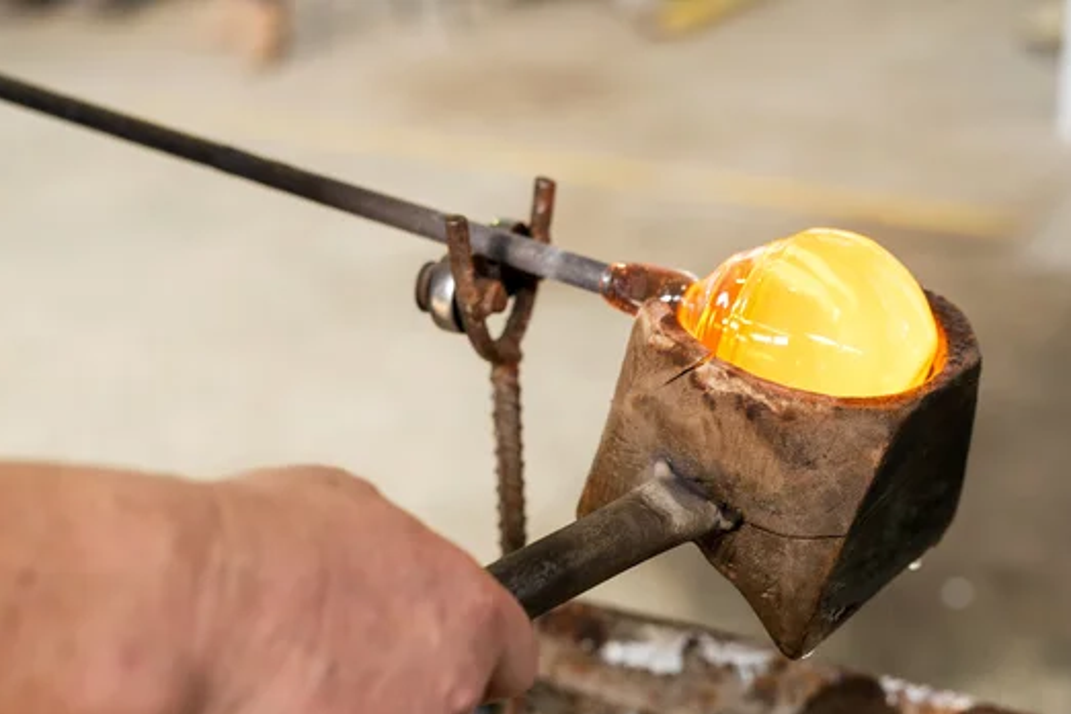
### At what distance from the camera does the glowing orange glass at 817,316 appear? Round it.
59 cm

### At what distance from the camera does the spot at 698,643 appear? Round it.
84 cm

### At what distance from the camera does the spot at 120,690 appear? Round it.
46 cm

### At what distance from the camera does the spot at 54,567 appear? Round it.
46 cm

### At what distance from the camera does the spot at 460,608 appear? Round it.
51 cm

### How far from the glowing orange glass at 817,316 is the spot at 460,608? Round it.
15 cm

